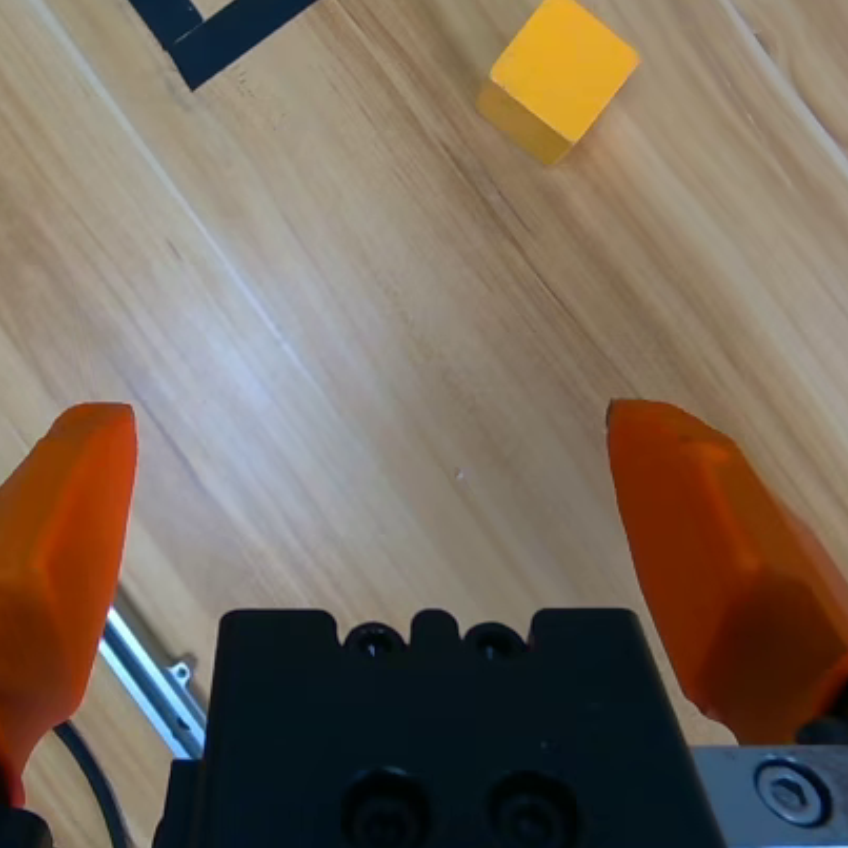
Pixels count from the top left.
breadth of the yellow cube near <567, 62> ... 4.8 cm.
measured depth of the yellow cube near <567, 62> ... 28.2 cm.
